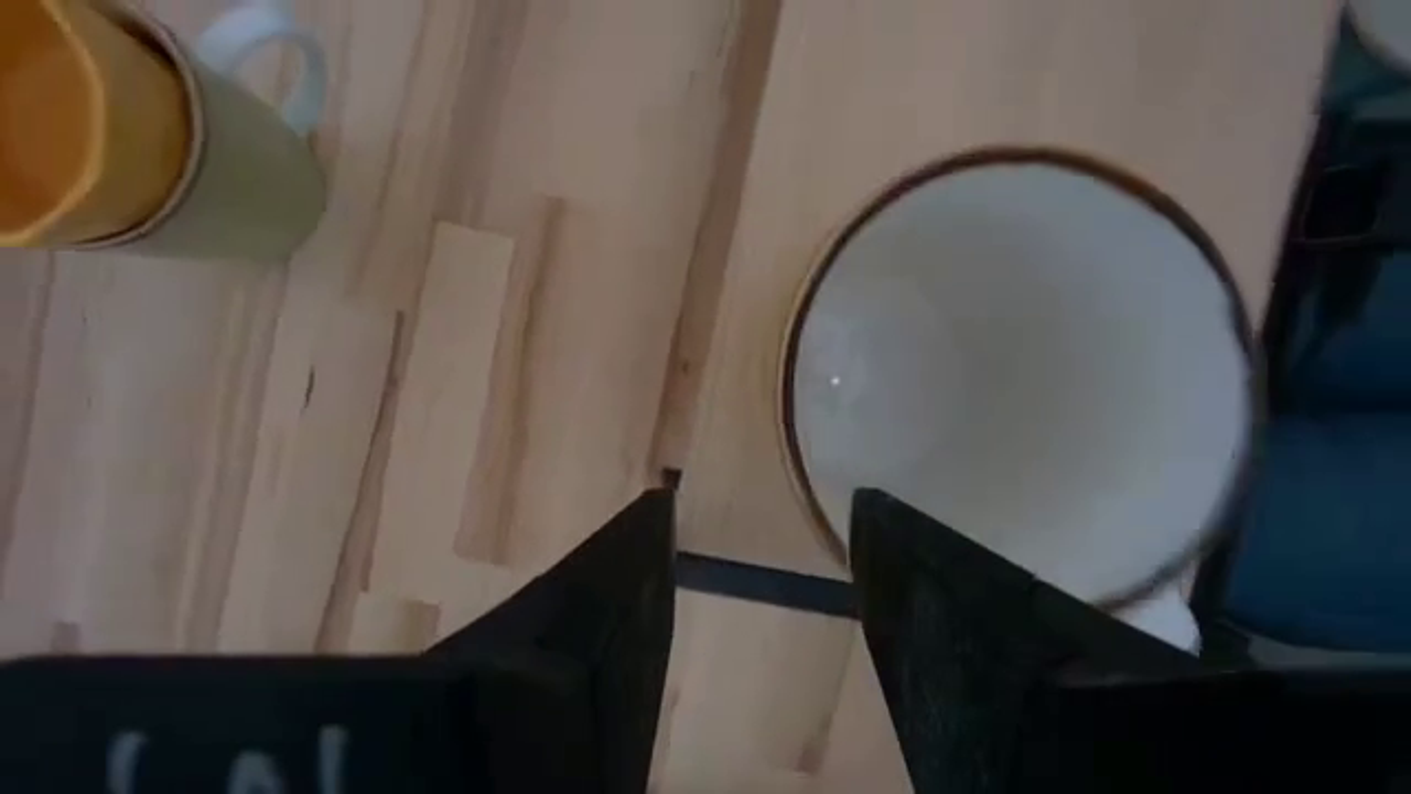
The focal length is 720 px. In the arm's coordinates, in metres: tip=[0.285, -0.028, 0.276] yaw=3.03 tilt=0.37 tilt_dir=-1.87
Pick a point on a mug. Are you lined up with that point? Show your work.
Mug: at (243, 210)
Spot straight below the gripper: (694, 444)
Offset right in the picture: about -0.197 m
Offset up in the picture: about 0.105 m
Picture right, in the arm's axes = (cos(yaw), sin(yaw)) = (cos(3.03), sin(3.03)) = (-0.994, 0.111)
Picture up, in the arm's axes = (-sin(yaw), cos(yaw)) = (-0.111, -0.994)
Move = offset right * picture right + offset up * picture up = -0.197 * (-0.994, 0.111) + 0.105 * (-0.111, -0.994) = (0.184, -0.126) m
Goal = tip + move = (0.285, -0.028) + (0.184, -0.126) = (0.469, -0.154) m
Distance to move = sqrt(0.184^2 + (-0.126)^2) = 0.223 m
Lined up (within 0.02 m)? 0.223 >= 0.02, so no
